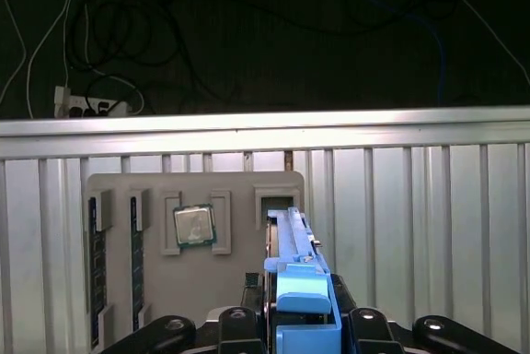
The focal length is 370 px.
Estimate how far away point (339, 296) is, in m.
0.127
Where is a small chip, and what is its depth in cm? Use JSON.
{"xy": [194, 221], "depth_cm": 33.7}
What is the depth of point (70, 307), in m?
0.354
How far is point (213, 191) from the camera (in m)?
0.345
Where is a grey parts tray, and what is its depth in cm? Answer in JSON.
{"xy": [144, 277], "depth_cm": 34.7}
